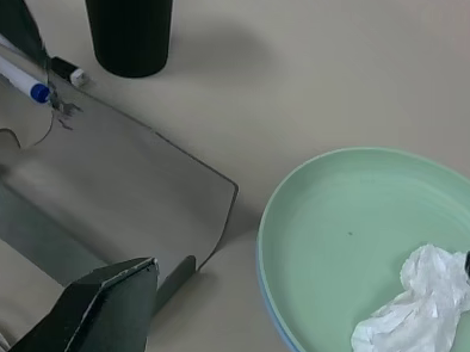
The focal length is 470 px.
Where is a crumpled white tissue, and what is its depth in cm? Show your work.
Location: (413, 310)
Edges: (387, 303), (454, 339)
Size in pixels = sqrt((454 - 387)**2 + (339 - 303)**2) = 76 px
Physical size ~ 4.4 cm
Distance from the camera = focal length * physical size / size in pixels = 470 * 4.4 / 76 = 27.2 cm
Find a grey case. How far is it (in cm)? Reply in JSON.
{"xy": [86, 203], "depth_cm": 29.8}
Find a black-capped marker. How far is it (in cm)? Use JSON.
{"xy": [65, 69], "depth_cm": 35.4}
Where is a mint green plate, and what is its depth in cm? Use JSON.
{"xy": [359, 245], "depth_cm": 31.4}
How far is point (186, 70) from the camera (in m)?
0.393
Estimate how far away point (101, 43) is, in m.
0.350
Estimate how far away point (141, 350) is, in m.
0.095
